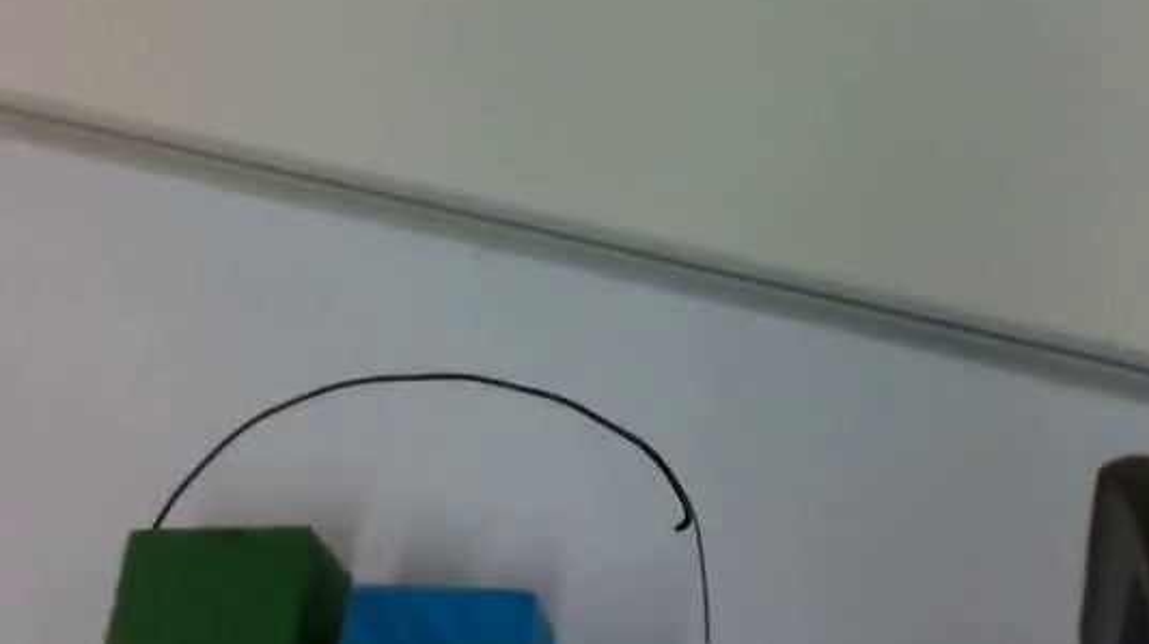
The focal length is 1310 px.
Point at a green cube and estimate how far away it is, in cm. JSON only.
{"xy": [220, 599], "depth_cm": 34.7}
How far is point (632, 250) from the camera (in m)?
0.452
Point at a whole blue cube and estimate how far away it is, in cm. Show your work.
Pixel: (397, 630)
Endpoints: (343, 630), (550, 630)
Apparent span = 550 - 343 = 207 px
Actual span ≈ 5.4 cm
Distance = focal length · actual span / apparent span = 1310 · 5.4 / 207 = 34.2 cm
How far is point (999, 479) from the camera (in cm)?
41.1
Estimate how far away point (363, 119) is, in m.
0.488
